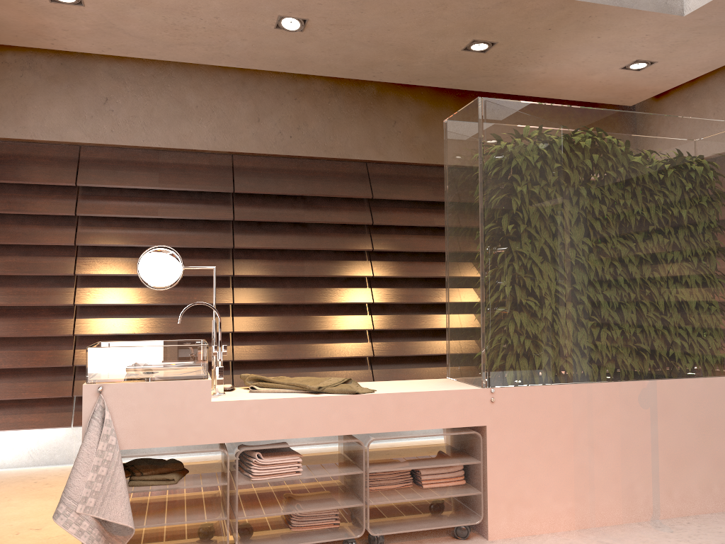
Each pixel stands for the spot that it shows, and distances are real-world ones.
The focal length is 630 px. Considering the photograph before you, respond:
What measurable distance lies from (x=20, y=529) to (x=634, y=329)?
279 cm

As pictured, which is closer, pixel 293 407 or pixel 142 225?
pixel 293 407

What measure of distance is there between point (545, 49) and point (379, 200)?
4.99ft

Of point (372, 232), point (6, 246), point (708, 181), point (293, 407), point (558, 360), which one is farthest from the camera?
point (372, 232)

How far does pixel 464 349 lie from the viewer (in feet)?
8.87

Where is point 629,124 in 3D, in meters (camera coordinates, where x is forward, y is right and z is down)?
(2.81, 1.19, -0.66)

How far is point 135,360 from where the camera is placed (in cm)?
219

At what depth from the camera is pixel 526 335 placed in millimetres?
2615

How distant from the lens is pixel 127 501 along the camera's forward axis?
2.11 metres

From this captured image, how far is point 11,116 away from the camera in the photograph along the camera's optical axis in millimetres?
3953

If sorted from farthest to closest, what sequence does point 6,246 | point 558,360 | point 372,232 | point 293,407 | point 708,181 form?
1. point 372,232
2. point 6,246
3. point 708,181
4. point 558,360
5. point 293,407

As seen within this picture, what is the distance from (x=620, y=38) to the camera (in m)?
3.69

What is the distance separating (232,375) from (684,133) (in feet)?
10.1

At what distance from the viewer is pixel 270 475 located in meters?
2.30

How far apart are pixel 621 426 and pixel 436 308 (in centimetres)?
209

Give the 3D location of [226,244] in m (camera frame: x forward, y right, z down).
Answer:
(4.22, -0.92, -0.19)

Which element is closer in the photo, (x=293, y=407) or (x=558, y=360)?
(x=293, y=407)

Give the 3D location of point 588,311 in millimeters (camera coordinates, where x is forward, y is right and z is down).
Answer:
(2704, 974, 169)

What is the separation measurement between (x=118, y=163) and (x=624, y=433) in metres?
3.39

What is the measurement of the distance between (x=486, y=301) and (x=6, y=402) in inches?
121

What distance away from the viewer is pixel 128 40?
12.1ft

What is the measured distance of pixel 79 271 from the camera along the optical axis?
3.95 metres

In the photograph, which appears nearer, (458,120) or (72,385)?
(458,120)
